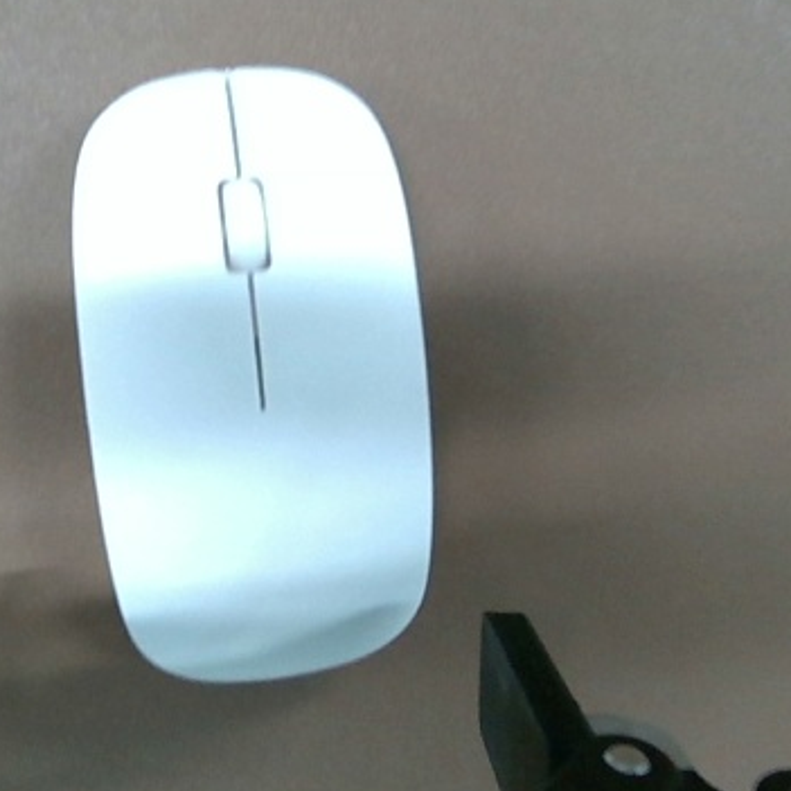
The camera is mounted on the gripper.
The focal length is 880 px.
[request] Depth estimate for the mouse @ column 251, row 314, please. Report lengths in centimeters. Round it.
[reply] 14
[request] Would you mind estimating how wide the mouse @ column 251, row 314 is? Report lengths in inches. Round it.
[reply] 2
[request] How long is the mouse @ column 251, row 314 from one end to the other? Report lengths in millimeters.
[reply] 110
